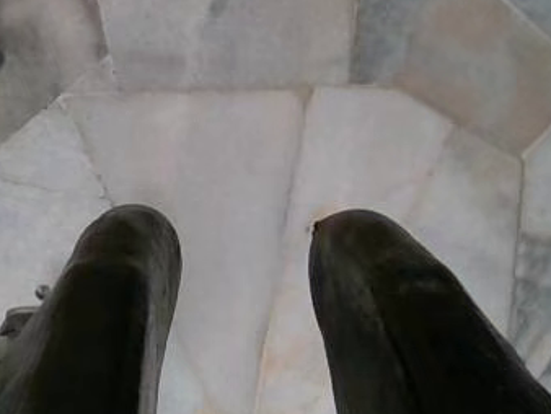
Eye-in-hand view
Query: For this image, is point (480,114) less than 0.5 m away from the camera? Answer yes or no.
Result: no
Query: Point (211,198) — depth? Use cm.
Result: 64.3
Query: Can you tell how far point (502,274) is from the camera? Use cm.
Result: 69.3
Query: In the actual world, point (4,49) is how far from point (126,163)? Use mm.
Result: 162
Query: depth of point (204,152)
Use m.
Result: 0.640
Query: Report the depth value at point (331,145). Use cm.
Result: 66.0
